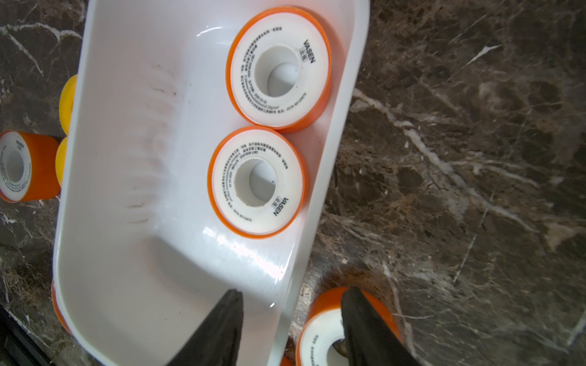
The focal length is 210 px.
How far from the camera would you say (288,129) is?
0.14m

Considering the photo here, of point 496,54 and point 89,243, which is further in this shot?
point 89,243

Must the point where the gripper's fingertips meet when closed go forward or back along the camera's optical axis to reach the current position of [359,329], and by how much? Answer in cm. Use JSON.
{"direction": "back", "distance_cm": 2.2}

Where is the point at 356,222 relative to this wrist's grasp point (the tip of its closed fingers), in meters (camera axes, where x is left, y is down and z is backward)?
(-0.047, -0.023, -0.055)

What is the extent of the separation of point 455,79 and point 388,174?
0.227 feet

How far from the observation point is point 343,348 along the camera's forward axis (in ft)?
0.51

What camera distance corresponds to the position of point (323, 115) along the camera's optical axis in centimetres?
15.2

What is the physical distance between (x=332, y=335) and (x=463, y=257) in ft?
0.32

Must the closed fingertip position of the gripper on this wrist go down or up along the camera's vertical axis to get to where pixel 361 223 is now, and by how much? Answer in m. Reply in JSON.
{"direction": "up", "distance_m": 0.023}

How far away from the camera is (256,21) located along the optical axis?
0.14 meters

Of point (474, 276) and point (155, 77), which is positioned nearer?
point (474, 276)

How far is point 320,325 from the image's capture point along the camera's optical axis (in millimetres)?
136

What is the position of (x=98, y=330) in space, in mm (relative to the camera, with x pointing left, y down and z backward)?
(126, 90, -133)

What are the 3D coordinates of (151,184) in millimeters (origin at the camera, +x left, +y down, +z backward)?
(118, 2, -172)

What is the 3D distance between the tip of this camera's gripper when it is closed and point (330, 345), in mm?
69

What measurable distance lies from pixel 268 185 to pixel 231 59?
86 mm

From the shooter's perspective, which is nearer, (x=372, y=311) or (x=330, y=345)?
(x=372, y=311)

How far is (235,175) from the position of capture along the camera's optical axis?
5.25 inches

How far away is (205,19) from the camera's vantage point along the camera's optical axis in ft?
0.52

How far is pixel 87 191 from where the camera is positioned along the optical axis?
13.9 centimetres

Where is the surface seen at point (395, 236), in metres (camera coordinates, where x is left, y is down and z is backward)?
(-0.072, 0.036, -0.144)

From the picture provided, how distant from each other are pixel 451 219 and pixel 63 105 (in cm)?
33.5

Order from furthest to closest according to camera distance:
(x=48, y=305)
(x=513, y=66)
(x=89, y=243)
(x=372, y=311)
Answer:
(x=48, y=305) → (x=89, y=243) → (x=513, y=66) → (x=372, y=311)

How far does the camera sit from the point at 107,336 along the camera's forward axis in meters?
0.13

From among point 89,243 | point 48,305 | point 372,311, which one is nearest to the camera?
point 372,311

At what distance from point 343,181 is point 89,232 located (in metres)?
0.18

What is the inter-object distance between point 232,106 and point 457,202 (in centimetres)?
17.4
